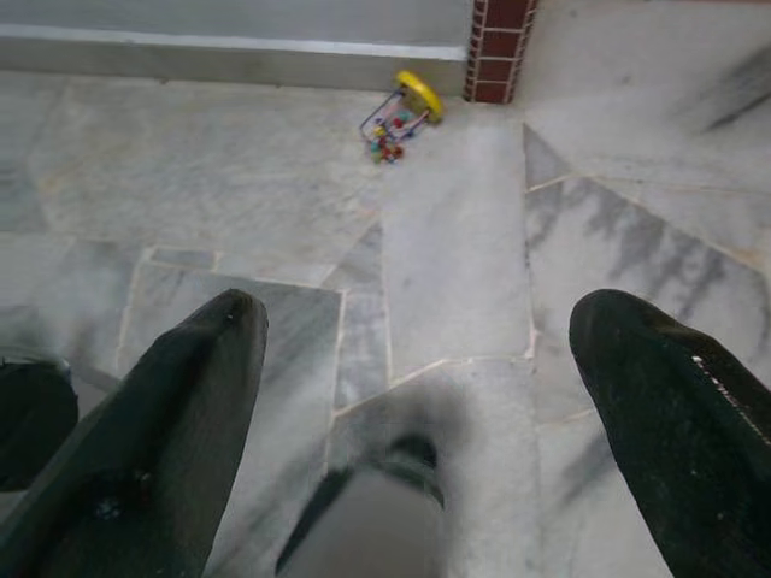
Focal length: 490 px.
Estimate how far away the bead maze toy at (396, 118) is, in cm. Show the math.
Physical size ≈ 13.0 cm
Edge pixels: (368, 147), (429, 86)
Apparent size = √((429 - 368)² + (147 - 86)²) = 86 px
Distance = focal length · physical size / apparent size = 490 · 13.0 / 86 = 74.1 cm
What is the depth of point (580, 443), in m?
0.623
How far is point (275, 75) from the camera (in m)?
0.778
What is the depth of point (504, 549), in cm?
60.2
